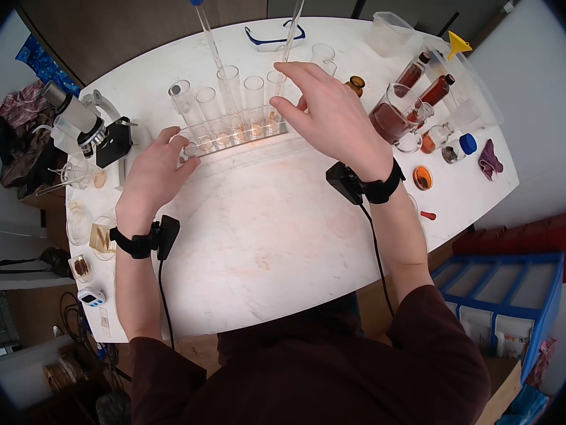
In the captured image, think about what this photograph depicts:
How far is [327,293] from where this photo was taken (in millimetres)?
389

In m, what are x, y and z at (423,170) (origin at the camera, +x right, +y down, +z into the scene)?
(0.339, -0.097, 0.436)

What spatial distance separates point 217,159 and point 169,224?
0.561ft

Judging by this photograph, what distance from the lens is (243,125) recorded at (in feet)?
1.26

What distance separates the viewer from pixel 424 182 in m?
0.43

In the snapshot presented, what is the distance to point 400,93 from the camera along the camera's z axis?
46.5cm

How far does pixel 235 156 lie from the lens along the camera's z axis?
0.41 metres

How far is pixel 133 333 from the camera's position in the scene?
0.848 ft

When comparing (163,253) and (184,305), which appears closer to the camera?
(163,253)

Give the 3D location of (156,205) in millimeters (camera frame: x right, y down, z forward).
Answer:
(-170, -8, 258)

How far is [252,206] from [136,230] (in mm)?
215

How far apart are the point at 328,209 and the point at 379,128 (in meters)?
0.20

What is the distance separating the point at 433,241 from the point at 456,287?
0.80m

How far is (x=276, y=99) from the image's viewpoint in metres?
0.26

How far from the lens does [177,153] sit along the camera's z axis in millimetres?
302

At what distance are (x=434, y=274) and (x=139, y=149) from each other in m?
1.67

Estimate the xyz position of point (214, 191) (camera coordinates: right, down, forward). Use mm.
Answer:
(-130, -39, 396)

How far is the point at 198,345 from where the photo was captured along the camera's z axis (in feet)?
3.43

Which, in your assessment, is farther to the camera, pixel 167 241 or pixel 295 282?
pixel 295 282

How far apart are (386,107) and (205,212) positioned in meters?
0.41
